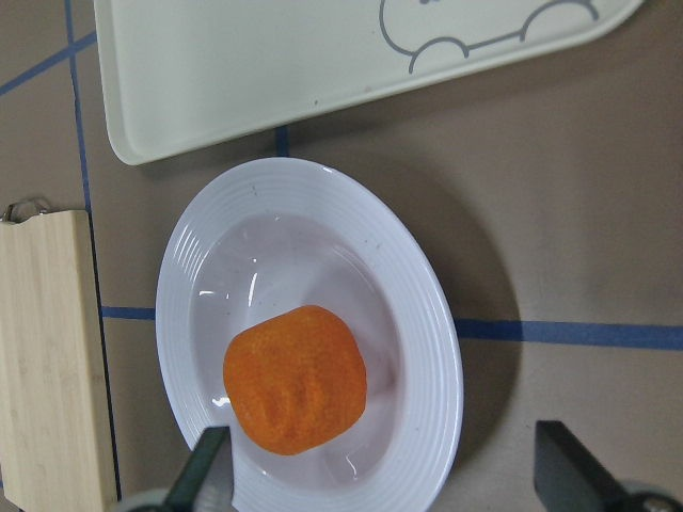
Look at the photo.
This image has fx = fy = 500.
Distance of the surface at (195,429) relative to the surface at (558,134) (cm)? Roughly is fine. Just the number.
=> 29
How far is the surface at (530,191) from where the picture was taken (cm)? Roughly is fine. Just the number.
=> 23
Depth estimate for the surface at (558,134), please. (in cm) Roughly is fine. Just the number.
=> 22
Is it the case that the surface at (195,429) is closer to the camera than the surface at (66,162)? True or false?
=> True.
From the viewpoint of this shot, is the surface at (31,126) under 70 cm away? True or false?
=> True.
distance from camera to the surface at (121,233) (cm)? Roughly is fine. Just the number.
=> 42
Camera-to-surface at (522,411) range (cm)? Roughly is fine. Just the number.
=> 23
